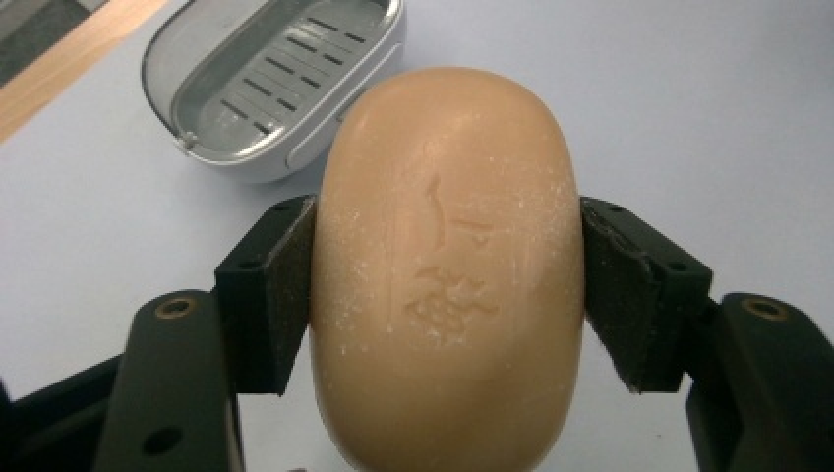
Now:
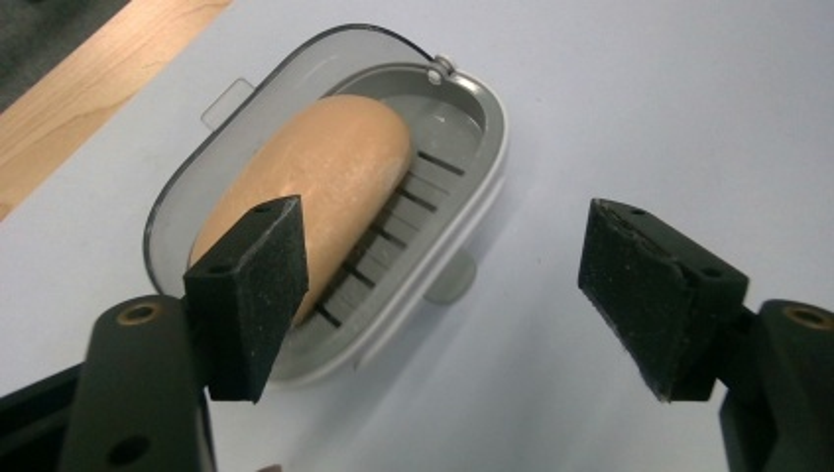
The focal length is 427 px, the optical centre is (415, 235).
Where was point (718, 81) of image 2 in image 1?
out of view
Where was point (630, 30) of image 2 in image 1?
out of view
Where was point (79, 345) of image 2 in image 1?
[98, 178]
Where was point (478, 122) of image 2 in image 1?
[381, 5]
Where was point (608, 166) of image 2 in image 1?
[503, 55]
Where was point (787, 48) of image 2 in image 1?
out of view
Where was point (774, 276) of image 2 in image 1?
[634, 135]
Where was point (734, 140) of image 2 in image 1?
[610, 36]
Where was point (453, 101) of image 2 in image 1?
out of view
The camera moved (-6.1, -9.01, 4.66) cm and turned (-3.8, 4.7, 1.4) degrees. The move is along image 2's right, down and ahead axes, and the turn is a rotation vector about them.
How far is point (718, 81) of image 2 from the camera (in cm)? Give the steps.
In image 1: out of view, so can't triangulate
Depth ≈ 20.8 cm
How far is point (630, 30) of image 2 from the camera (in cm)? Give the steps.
In image 1: out of view, so can't triangulate
Depth ≈ 21.3 cm
